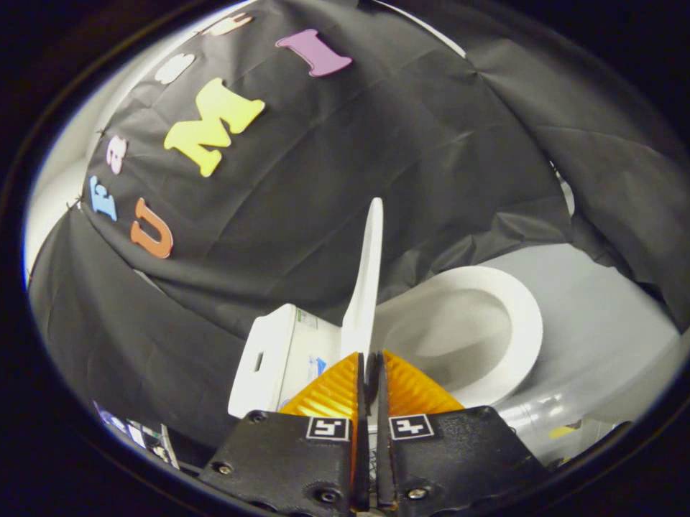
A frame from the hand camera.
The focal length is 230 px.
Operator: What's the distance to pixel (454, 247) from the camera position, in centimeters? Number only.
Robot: 103.2
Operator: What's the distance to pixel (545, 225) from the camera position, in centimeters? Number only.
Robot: 67.4
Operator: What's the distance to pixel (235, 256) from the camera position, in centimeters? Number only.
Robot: 103.6
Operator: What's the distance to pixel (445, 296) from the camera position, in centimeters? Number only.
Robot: 45.4
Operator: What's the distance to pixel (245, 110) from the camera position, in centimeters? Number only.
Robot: 59.2
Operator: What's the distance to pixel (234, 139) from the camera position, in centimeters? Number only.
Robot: 67.8
